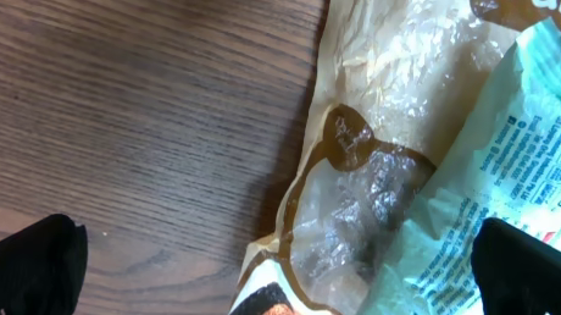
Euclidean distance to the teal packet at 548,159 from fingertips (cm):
7.0
